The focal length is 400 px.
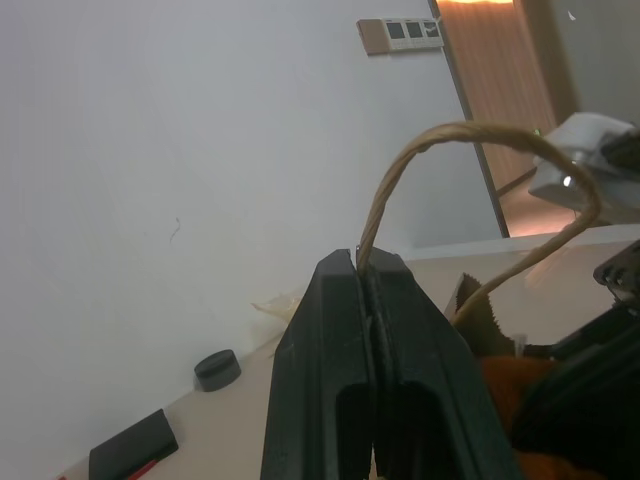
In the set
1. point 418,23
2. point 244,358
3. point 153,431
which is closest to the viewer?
point 153,431

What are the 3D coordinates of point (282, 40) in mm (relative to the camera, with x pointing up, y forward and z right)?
(435, 840, -80)

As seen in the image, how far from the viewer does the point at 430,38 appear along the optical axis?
113.6 cm

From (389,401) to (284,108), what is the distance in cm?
82.6

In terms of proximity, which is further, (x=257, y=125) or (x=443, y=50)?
(x=443, y=50)

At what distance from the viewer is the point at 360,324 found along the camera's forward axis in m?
0.066

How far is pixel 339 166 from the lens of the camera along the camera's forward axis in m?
0.883

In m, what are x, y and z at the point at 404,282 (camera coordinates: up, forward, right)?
(-0.008, 0.075, 0.016)

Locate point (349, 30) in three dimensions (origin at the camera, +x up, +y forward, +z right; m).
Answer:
(0.520, 0.958, 0.073)

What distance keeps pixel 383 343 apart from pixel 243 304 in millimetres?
671

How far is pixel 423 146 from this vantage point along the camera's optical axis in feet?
0.237

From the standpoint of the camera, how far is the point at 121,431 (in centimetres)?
57.1

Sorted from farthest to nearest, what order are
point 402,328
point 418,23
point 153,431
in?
1. point 418,23
2. point 153,431
3. point 402,328

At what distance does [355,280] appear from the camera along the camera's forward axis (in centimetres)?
7.7

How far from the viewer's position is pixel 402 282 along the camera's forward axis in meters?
0.075

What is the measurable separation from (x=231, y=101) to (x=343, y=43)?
348mm

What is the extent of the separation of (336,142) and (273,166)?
6.92 inches

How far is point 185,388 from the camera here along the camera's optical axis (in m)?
0.632

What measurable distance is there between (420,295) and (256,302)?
2.220 ft

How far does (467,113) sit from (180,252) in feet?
3.229

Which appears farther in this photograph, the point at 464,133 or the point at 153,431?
the point at 153,431

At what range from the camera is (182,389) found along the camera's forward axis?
0.630 meters

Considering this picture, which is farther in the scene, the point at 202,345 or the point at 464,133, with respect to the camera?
the point at 202,345
